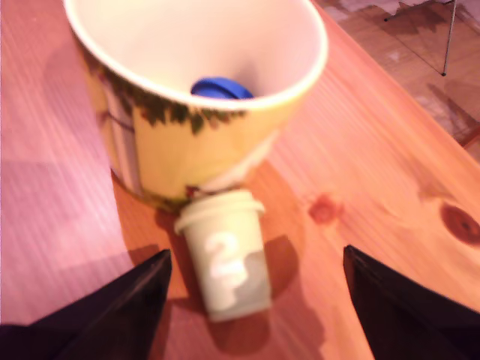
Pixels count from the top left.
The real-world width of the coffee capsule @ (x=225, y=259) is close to 2.7 centimetres.
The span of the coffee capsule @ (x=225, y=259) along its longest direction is 4.4 centimetres.
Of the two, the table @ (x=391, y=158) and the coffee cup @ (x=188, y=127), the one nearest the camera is the coffee cup.
